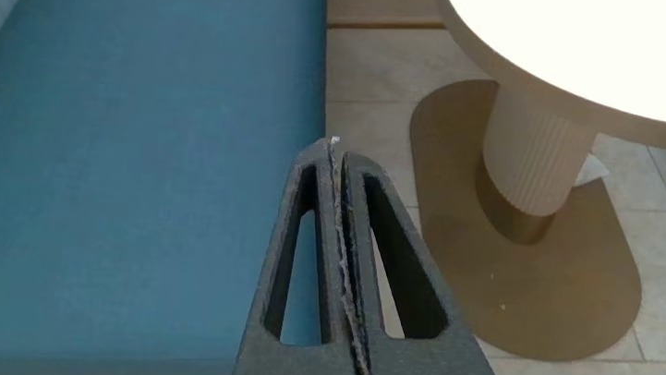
Which one is deeper in the image, the blue bench at <102, 125> or the spot at <240, 260>? Answer: The blue bench at <102, 125>.
How far off is the blue bench at <102, 125> from the spot at <233, 57>? Roughly is fine. Answer: 204 mm.
Estimate how far from the lens the spot at <62, 63> is. Roughly is fine. Answer: 788 mm.
The spot at <582, 270> is less than 2000 mm from camera, true? Answer: Yes.
Depth of the spot at <508, 46> from the viewer? Roughly is fine. Answer: 394 mm.
Which has more distance from the camera: the spot at <87, 227> or the spot at <226, 140>? Answer: The spot at <226, 140>.
